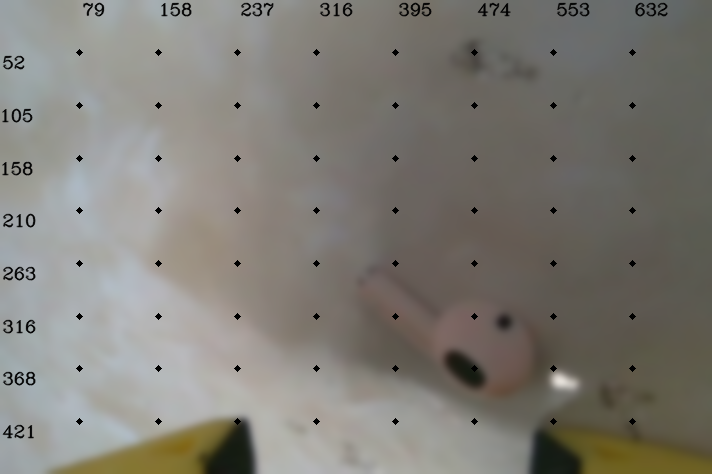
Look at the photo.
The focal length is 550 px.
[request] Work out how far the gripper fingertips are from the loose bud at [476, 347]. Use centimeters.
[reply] approximately 2.2 cm
